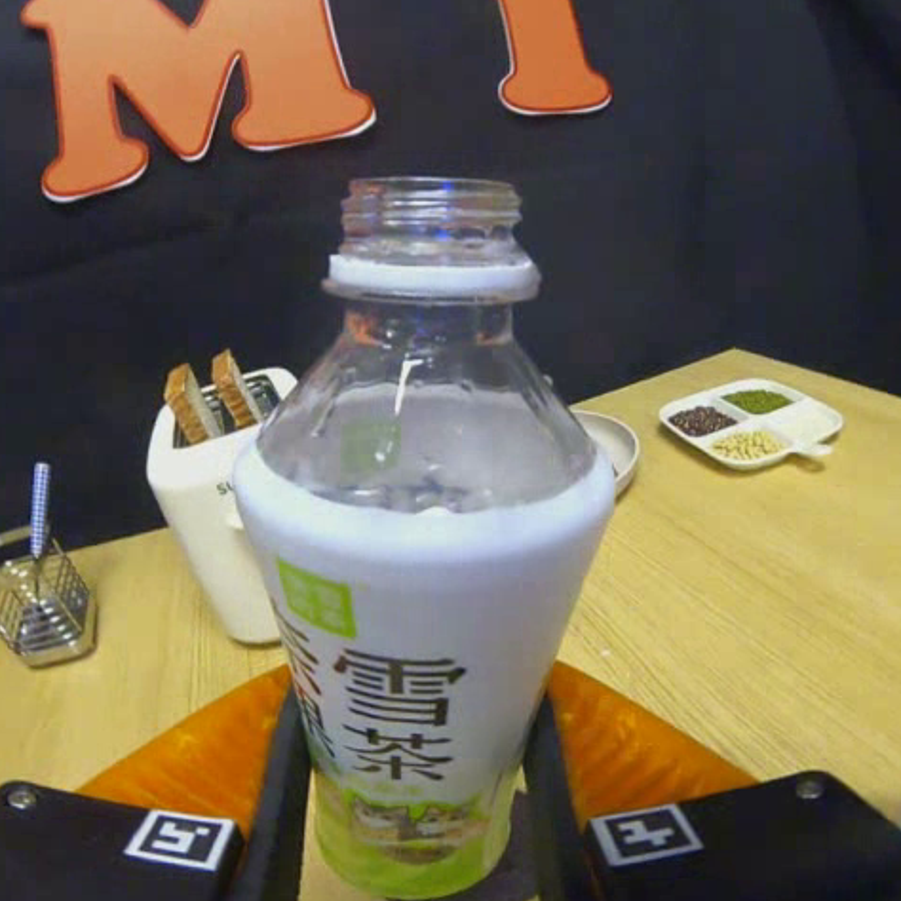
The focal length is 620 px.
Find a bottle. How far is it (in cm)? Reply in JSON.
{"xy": [422, 476], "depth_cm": 7.9}
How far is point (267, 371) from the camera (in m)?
0.50
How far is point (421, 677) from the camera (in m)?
0.09
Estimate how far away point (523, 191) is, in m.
0.69
